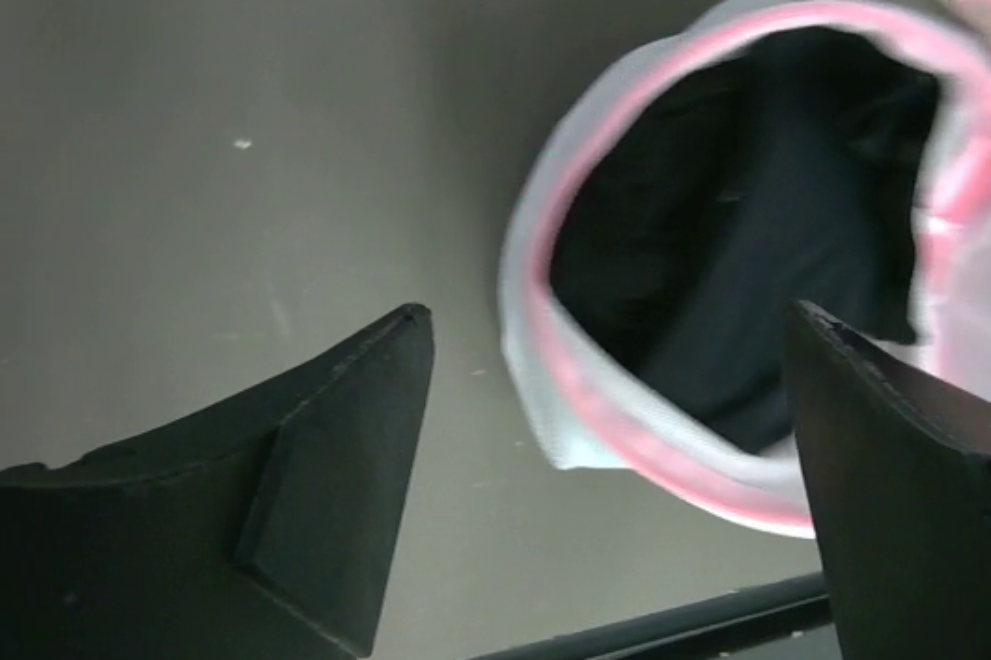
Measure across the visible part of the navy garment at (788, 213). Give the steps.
Actual span ≈ 11.0 cm
Edge pixels: (642, 381), (912, 71)
Apparent span = √((912 - 642)² + (381 - 71)²) = 411 px
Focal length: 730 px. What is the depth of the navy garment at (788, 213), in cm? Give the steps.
Distance from the camera = focal length × actual span / apparent span = 730 × 11.0 / 411 = 19.5 cm
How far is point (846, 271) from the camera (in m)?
0.212
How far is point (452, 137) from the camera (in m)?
0.251
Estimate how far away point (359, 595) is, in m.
0.106
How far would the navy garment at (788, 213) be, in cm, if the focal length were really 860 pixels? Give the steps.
Distance from the camera = focal length × actual span / apparent span = 860 × 11.0 / 411 = 23.0 cm
